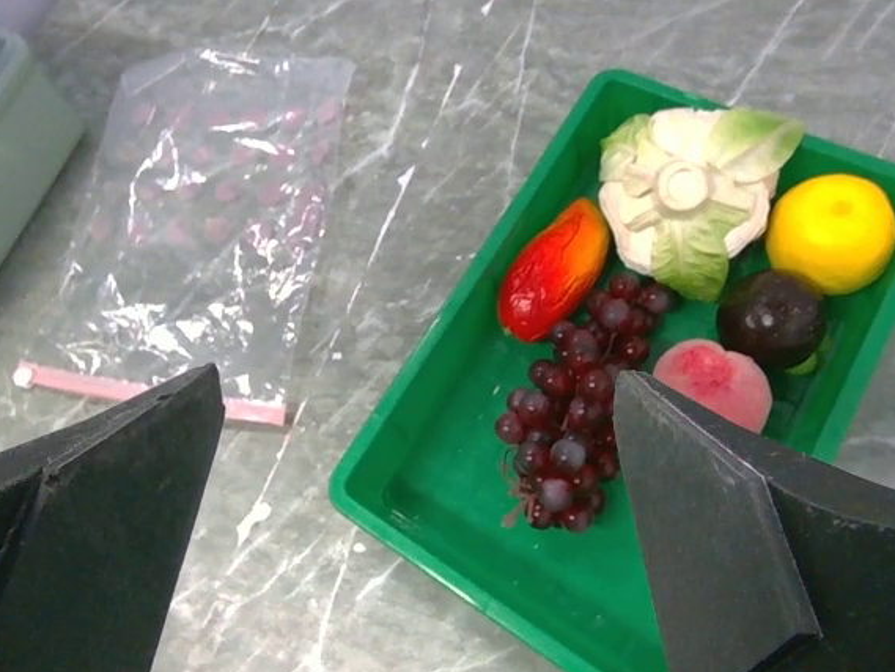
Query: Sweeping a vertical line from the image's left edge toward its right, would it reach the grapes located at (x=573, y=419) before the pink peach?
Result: yes
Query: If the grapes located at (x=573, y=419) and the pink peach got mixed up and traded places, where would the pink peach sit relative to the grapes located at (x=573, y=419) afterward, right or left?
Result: left
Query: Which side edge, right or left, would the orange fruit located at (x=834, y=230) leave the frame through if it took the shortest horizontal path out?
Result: right
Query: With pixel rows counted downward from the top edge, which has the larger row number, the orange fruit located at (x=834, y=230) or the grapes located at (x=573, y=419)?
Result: the grapes
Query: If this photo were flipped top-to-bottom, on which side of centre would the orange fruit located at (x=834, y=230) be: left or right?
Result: right
